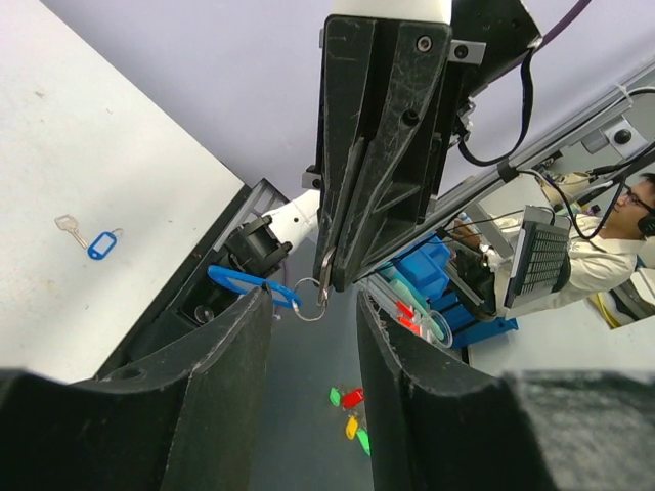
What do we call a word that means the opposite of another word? A word with the opposite meaning is called an antonym.
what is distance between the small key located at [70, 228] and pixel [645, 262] ~3048 millimetres
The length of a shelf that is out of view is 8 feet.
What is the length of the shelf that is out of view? 8 feet
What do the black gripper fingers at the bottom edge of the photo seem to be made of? Black plastic or rubber
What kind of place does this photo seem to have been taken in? It seems to be an indoor lab or workshop with robot equipment.
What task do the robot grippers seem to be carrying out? They seem to be handling a key on a ring with a blue tag, perhaps passing it from one gripper to the other.
